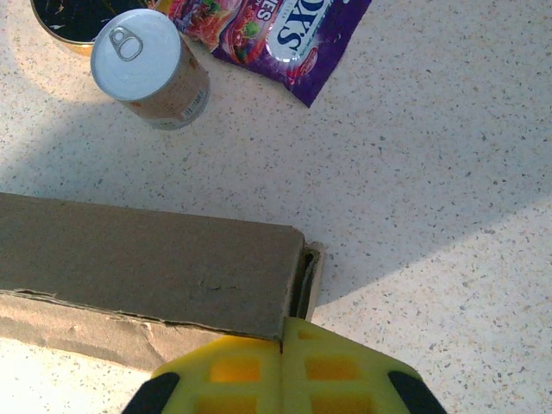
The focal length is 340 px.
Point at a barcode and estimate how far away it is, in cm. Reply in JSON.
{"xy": [188, 112], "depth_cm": 29.2}
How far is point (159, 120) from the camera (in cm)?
28.8
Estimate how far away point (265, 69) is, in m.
0.281
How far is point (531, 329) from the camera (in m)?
0.239
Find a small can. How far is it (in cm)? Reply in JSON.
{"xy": [144, 65], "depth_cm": 25.4}
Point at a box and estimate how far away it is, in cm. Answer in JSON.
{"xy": [196, 265], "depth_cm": 10.1}
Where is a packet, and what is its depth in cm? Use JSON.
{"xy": [291, 42], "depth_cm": 27.0}
